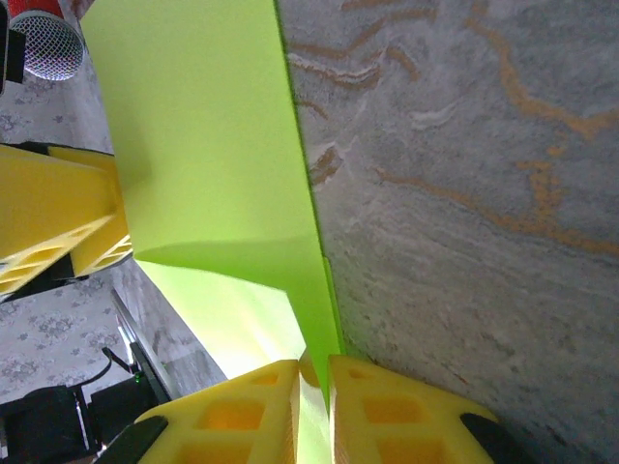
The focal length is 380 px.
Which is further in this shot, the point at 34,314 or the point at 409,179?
the point at 34,314

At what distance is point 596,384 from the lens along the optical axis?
50 millimetres

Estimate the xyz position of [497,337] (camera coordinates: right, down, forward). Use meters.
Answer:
(0.030, 0.017, 0.061)

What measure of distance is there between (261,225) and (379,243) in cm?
4.1

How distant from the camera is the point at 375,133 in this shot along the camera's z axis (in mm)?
72

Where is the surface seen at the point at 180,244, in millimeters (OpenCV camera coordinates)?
(-48, 4, 139)

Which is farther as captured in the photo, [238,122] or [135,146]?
[135,146]

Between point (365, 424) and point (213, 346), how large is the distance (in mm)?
115

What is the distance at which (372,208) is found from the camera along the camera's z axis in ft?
0.254

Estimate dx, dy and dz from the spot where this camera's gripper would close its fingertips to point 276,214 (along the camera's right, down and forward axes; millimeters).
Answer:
(-10, -40, 9)

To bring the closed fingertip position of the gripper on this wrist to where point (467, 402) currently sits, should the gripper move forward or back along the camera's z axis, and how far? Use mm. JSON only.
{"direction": "back", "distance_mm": 26}

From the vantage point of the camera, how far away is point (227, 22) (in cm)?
9.8

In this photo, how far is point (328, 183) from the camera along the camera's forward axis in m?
0.088

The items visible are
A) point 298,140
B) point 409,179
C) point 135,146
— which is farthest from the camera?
point 135,146

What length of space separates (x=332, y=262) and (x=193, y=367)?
0.199 m

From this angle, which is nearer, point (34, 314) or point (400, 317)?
point (400, 317)

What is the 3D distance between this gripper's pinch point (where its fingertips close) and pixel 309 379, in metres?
0.015

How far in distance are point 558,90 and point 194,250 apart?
11.6 cm

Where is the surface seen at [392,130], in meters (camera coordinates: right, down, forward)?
(0.015, -0.019, 0.069)

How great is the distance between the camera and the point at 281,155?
0.316 feet

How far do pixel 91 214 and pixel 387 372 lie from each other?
4.05 inches

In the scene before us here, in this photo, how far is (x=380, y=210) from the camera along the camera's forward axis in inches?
2.98

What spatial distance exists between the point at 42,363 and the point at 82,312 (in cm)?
10.2

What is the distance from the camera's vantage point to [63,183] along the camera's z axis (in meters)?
0.116

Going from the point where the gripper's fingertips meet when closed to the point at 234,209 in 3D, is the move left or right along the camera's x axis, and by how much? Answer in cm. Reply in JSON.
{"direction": "left", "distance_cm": 2.4}

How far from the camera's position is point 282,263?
105mm

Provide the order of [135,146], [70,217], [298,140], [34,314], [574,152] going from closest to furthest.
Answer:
[574,152]
[298,140]
[70,217]
[135,146]
[34,314]
